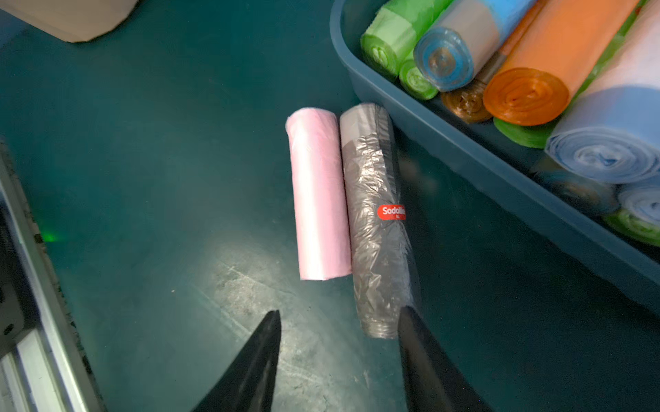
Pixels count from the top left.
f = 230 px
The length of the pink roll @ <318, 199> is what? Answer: 0.128 m
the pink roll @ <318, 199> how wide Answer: 0.041 m
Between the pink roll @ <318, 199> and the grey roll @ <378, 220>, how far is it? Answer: 0.047 m
